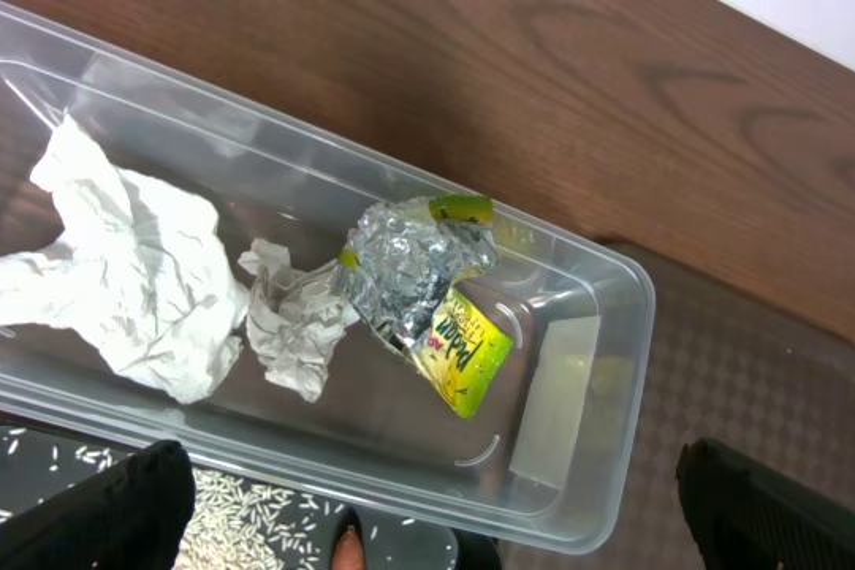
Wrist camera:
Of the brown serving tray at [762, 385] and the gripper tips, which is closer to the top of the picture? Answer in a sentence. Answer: The brown serving tray at [762, 385] is nearer the top of the picture than the gripper tips.
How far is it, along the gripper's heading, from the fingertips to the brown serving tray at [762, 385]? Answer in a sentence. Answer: The remaining forward travel before the fingers are even with the brown serving tray at [762, 385] is 0.231 metres.
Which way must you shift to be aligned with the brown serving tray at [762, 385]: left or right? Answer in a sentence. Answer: The brown serving tray at [762, 385] lies to the gripper's right.
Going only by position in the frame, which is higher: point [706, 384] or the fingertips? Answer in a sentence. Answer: In the frame, point [706, 384] appears higher than the fingertips.
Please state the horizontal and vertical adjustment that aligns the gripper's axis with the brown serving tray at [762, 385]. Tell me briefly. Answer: Move the gripper 0.239 metres right and 0.156 metres down.
